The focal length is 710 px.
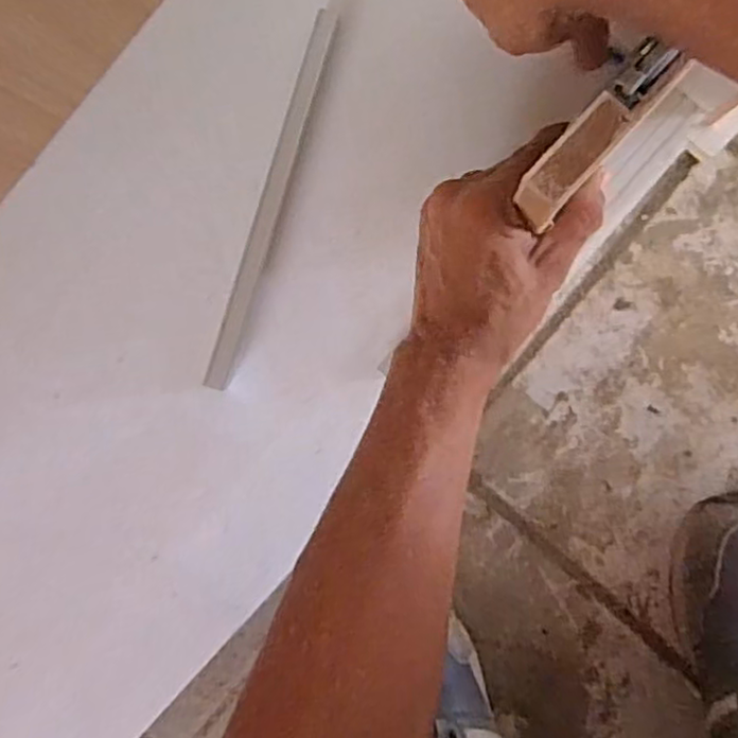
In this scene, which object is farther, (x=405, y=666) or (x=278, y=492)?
(x=278, y=492)

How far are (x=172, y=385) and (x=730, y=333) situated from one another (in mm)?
381

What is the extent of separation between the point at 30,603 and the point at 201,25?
1.296 feet

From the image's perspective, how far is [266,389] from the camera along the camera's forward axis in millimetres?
462

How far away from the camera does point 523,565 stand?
0.530m

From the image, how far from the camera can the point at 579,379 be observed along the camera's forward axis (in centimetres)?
51.2

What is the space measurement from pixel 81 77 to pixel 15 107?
0.153 ft

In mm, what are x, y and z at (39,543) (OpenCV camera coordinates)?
(-216, 110, 494)

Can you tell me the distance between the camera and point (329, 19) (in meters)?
0.421

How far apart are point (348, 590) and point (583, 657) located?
29.7cm

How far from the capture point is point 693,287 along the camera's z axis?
0.495 m

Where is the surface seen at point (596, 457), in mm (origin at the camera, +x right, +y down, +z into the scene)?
(161, 58, 519)

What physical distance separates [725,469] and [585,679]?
6.89 inches

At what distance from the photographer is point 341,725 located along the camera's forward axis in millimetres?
284

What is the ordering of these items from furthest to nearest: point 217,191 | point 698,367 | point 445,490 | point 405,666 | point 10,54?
point 698,367 → point 217,191 → point 10,54 → point 445,490 → point 405,666

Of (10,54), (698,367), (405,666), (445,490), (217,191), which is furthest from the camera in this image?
(698,367)

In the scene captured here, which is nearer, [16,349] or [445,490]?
[445,490]

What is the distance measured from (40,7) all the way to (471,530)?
435 mm

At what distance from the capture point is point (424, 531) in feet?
1.077

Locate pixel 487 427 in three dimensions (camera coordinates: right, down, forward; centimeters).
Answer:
(8.6, 3.8, 52.6)

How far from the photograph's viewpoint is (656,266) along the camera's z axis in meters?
0.497

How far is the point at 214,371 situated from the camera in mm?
456
